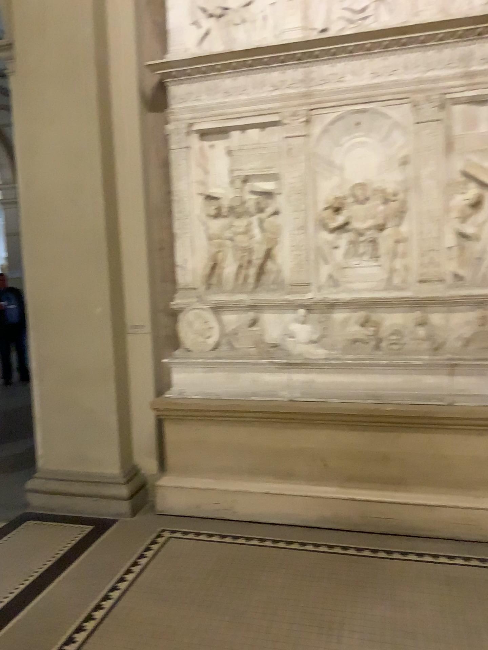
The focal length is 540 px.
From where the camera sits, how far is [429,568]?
111 inches

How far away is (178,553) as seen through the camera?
3.04 meters

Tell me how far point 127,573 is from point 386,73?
3140mm

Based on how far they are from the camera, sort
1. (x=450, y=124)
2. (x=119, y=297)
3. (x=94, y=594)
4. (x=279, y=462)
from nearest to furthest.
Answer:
(x=94, y=594)
(x=450, y=124)
(x=279, y=462)
(x=119, y=297)

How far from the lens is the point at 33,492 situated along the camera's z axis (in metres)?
3.73

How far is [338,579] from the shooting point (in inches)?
108

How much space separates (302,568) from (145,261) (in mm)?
2158

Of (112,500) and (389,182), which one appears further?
(112,500)

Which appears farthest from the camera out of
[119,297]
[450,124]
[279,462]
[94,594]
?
[119,297]

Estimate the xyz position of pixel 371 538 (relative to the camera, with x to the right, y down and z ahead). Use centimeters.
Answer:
(73, 124, 312)

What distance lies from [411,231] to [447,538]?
5.82 feet

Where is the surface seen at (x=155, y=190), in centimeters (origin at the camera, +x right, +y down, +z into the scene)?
(-62, -91, 373)

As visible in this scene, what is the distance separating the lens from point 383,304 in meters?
3.29

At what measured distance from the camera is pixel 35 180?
3.59m

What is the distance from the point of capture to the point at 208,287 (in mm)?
3568

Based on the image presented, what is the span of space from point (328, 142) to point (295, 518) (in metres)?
2.30

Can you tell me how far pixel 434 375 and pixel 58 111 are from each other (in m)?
2.87

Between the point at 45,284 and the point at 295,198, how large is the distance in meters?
1.76

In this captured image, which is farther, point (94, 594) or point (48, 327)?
point (48, 327)

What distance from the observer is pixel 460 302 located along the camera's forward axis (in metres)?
3.17

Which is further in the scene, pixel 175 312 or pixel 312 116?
pixel 175 312

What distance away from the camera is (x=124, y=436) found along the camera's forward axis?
12.0 feet

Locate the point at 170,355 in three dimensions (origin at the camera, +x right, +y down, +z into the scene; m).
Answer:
(-0.50, 0.22, 3.65)
